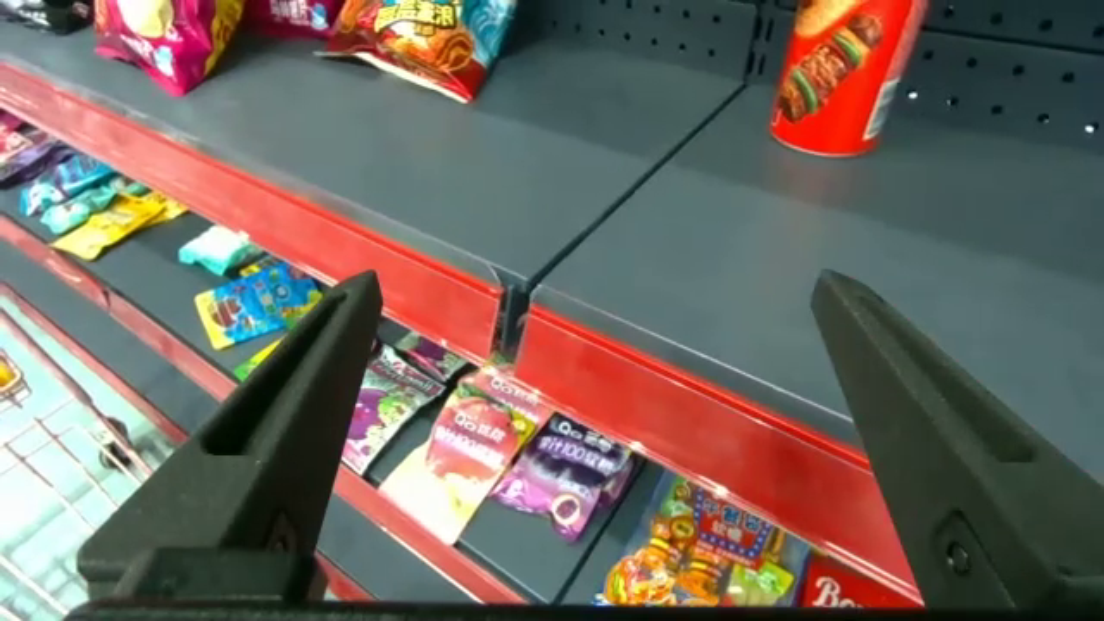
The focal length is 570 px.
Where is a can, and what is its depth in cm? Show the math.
Location: (853, 40)
Opposite edges: (787, 57), (898, 84)
Span in pixels = √((898 − 787)² + (84 − 57)²) = 114 px
Physical span ≈ 6.3 cm
Depth = focal length × physical span / span in pixels = 570 × 6.3 / 114 = 31.5 cm
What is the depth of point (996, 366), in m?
0.225
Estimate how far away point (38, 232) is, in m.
1.049
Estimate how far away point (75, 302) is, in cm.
141.2
